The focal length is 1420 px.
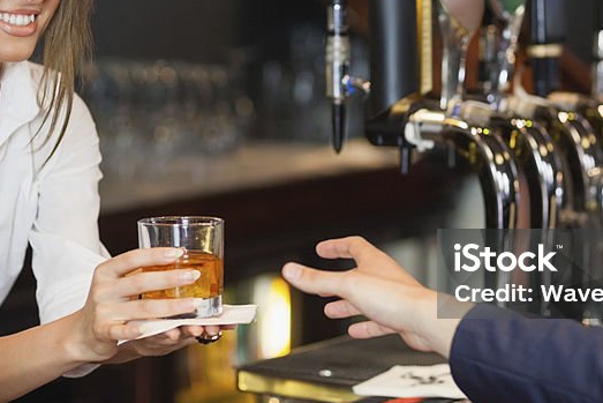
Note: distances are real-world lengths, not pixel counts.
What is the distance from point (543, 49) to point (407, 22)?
1.18 ft

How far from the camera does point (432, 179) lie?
4.29m

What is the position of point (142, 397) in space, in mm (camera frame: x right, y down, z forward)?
(-384, 473, 3450)

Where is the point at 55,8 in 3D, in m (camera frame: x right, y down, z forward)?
(-0.34, -0.27, 1.96)

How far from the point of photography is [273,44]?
4497mm

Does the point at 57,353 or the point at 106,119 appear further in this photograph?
the point at 106,119

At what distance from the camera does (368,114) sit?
205cm

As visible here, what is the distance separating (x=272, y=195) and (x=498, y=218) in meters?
1.81

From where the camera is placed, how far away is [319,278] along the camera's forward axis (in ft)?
5.04

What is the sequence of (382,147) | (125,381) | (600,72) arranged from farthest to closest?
(125,381)
(600,72)
(382,147)

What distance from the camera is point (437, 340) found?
4.84 feet

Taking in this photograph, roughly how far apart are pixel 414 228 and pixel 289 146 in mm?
456

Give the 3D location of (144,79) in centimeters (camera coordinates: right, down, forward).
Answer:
(-42, -33, 377)

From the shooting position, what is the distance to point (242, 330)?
3.87 meters

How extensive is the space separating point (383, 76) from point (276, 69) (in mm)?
2372

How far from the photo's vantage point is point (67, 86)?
6.77ft

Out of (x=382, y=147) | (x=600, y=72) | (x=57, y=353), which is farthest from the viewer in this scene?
(x=600, y=72)

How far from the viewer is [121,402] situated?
3.43m

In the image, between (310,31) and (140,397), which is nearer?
(140,397)

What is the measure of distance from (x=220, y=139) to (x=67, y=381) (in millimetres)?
905

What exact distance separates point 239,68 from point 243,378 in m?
2.45

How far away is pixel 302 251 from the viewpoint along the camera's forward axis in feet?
12.5

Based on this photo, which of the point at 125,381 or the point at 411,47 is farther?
the point at 125,381
